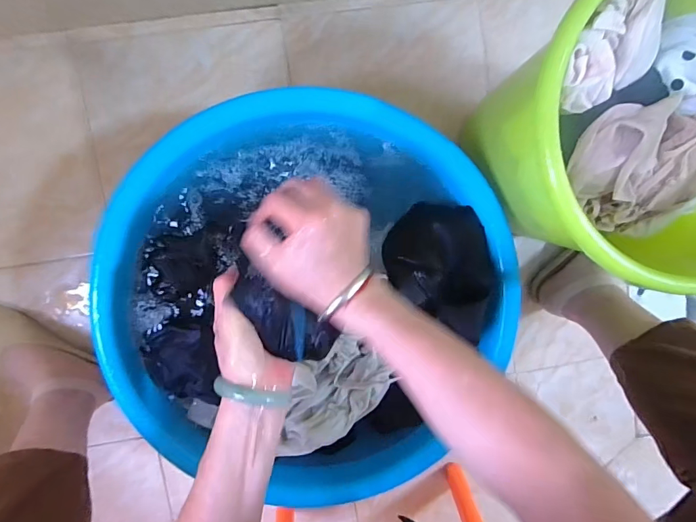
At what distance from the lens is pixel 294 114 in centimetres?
50.4

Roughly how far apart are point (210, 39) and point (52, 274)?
434 millimetres

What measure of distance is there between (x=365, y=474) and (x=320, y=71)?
571 millimetres

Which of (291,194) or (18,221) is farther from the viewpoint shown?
(18,221)

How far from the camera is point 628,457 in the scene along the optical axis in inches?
28.65

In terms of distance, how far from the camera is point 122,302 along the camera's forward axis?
1.611ft

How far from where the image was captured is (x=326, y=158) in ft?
1.691

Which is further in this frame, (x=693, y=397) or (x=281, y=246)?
(x=693, y=397)

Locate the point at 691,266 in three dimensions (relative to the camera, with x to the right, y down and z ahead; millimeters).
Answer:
(429, 7, 547)

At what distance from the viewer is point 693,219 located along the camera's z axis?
0.549 metres

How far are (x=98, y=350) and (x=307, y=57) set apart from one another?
1.579 ft

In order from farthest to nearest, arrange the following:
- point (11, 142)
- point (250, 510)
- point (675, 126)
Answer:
point (11, 142) → point (675, 126) → point (250, 510)

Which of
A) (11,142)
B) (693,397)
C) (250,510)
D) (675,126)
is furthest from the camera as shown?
(11,142)

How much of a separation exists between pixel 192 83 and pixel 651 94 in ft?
1.866

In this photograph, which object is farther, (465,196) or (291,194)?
(465,196)

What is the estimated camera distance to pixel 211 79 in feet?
2.035

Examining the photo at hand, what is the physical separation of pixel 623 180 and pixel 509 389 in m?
0.284

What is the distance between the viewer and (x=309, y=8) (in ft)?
2.022

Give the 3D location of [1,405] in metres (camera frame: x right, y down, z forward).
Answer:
(-0.542, 0.226, 0.648)

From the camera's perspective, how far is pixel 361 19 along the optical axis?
62.5cm

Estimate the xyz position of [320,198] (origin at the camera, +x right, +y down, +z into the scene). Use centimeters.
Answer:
(-2.3, -5.1, 35.1)

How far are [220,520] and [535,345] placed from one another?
1.919 ft

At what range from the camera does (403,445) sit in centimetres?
57.2
